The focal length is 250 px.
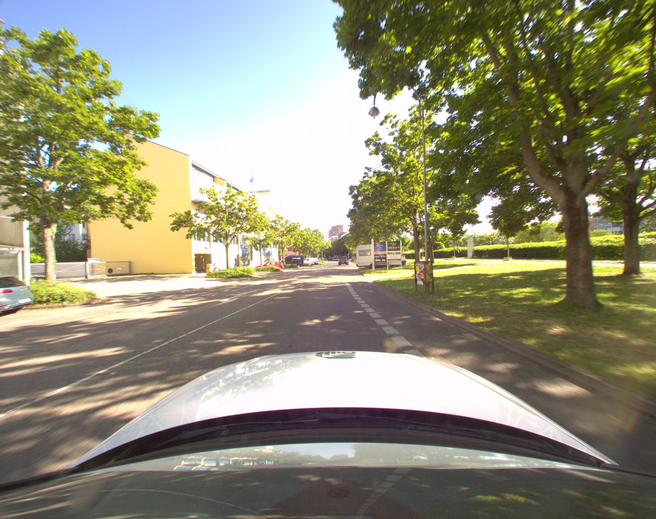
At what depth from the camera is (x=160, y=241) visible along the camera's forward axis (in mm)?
30566

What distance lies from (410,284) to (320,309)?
242 inches

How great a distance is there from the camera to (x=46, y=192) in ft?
33.2

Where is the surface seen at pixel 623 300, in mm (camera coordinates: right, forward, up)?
(8093, 6819, -1168)

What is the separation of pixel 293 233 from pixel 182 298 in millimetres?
33817

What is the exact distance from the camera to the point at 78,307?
398 inches

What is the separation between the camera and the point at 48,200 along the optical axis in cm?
1225

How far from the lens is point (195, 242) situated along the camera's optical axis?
31.1 metres

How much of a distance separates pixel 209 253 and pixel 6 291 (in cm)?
2597

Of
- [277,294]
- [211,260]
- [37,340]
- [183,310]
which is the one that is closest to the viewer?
[37,340]

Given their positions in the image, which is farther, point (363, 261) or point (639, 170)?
point (363, 261)

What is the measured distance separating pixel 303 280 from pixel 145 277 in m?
19.6

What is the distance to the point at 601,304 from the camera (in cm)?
574

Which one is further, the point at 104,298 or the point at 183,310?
the point at 104,298

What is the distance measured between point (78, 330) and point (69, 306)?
5.95 m

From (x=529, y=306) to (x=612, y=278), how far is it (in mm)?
9130

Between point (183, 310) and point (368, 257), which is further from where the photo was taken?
point (368, 257)

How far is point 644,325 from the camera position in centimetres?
464

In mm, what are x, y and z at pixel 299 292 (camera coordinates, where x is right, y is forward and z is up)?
(-1544, 11510, -1574)

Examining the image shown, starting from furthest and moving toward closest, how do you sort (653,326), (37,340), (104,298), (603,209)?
(603,209) → (104,298) → (37,340) → (653,326)

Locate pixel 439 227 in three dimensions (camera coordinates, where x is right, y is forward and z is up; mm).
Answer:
(6992, 16077, 1987)

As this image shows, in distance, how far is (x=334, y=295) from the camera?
1022 centimetres

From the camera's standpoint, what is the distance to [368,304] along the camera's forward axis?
26.8ft
